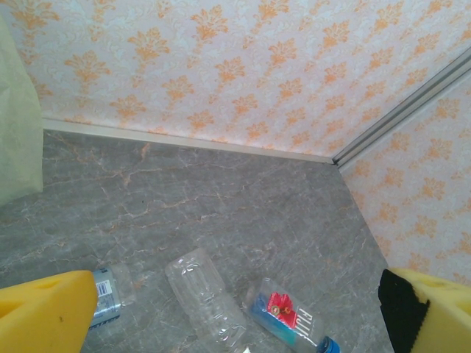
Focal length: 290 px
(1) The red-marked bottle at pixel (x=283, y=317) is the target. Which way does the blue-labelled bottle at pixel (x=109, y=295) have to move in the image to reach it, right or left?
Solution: right
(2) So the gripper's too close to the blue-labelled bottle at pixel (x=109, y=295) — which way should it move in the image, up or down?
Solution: up
